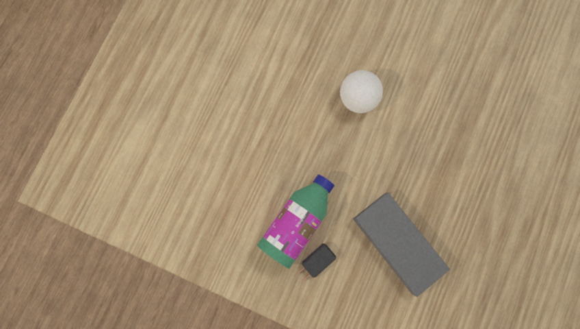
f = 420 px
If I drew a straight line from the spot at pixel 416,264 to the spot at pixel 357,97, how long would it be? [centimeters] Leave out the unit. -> 25.2
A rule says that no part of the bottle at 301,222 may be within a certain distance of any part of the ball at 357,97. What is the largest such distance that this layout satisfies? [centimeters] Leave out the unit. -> 11.0
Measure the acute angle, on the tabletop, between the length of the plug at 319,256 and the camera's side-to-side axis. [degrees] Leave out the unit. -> 41
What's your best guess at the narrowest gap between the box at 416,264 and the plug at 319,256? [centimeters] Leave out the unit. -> 5.5
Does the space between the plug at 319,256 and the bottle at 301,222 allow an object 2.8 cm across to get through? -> No
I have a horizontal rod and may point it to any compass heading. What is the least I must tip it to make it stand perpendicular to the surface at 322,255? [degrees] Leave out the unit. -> 90
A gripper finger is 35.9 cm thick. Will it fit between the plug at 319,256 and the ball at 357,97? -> No
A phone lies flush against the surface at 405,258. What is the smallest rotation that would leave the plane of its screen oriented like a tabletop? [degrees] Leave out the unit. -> 0
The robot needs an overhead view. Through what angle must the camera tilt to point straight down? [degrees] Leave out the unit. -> 8
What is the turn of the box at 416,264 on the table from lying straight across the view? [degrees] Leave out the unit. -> 52
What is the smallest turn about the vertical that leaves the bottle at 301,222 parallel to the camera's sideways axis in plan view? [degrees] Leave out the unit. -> 55
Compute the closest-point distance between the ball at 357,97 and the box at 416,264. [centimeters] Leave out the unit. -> 12.3
